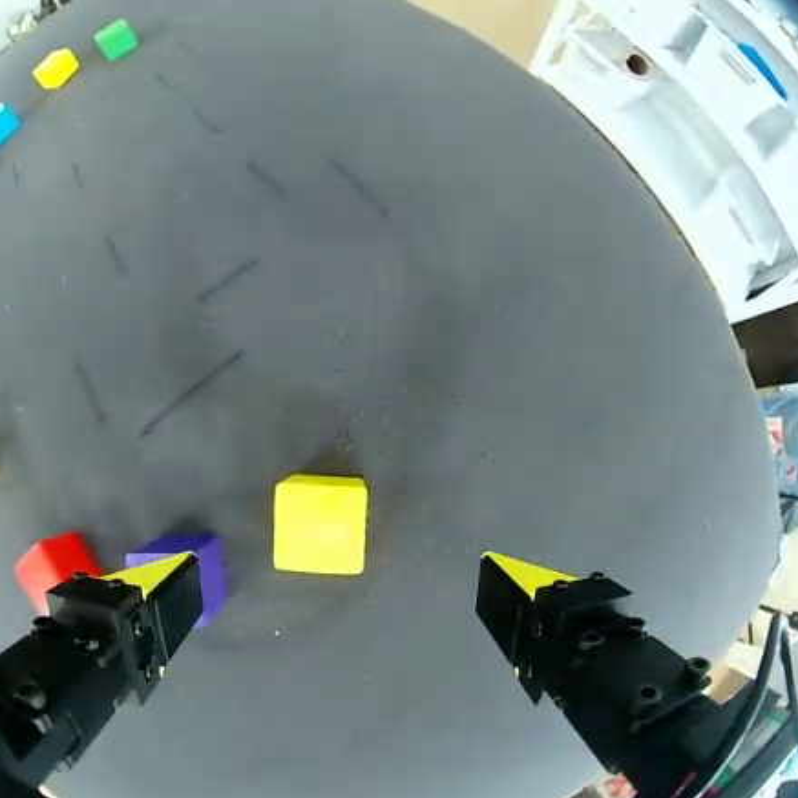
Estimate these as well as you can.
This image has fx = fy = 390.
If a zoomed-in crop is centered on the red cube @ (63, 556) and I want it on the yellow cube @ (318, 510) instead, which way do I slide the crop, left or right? right
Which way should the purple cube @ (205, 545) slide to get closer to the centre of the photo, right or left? right
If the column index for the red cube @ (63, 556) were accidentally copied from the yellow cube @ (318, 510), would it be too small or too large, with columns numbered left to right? too large
